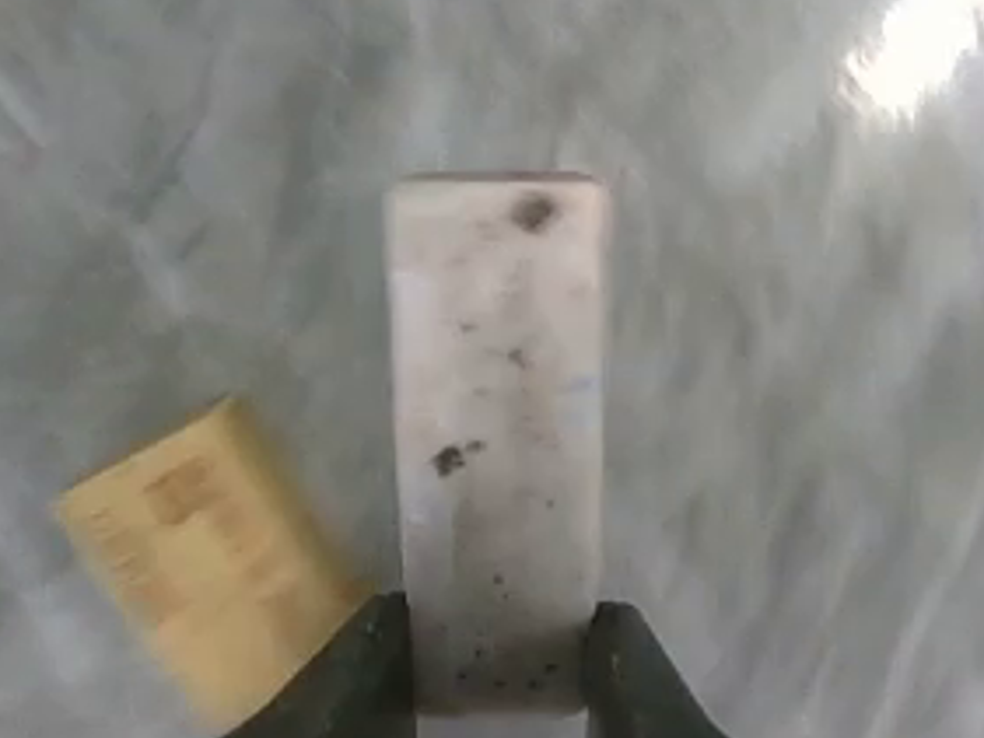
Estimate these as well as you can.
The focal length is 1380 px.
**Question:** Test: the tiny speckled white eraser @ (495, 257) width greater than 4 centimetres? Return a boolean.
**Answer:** false

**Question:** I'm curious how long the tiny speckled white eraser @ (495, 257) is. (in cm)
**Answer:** 5.5 centimetres

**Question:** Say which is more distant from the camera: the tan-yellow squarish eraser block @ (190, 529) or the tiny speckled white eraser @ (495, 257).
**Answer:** the tan-yellow squarish eraser block

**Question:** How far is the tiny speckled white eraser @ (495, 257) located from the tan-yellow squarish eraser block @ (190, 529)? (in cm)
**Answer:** 4.9 centimetres

